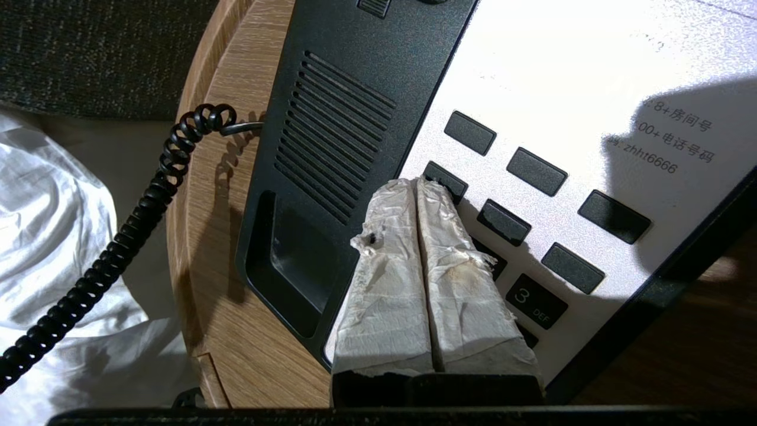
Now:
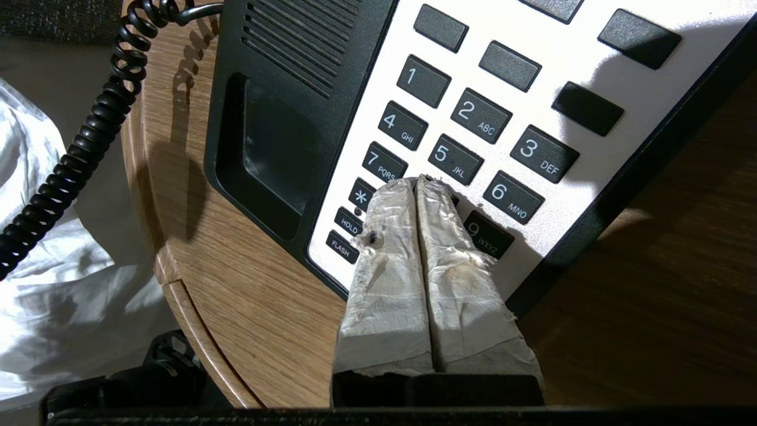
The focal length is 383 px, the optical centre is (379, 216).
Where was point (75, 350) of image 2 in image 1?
[104, 402]
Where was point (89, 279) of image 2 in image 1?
[123, 333]
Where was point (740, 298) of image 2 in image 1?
out of view
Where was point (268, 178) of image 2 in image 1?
[292, 274]
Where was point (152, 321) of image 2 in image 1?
[179, 374]
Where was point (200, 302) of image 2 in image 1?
[224, 375]
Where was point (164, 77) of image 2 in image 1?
[208, 170]
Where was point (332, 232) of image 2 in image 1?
hidden
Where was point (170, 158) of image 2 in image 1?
[207, 242]
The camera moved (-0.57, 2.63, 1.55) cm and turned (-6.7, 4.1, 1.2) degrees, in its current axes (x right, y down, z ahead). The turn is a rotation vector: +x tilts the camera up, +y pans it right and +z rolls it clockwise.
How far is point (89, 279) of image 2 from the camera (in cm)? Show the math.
Match in image 1: (123, 333)
Lens distortion: small
Corrected for the turn = (123, 333) rotated by (6.7, -4.1, -1.2) degrees = (92, 296)
Parallax in y = 296 − 279 = 17 px
Pixels from centre = 296 − 216 = 80 px
Depth = (focal length × move down − pixels from centre × move ahead) / parallax = (383 × 2.63 − 80 × 1.55) / 17 = (1007.29 − 124) / 17 = 883.29 / 17 = 52.0 cm
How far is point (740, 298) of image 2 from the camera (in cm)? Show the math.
Match in image 1: out of view, so can't triangulate
Depth ≈ 11.6 cm
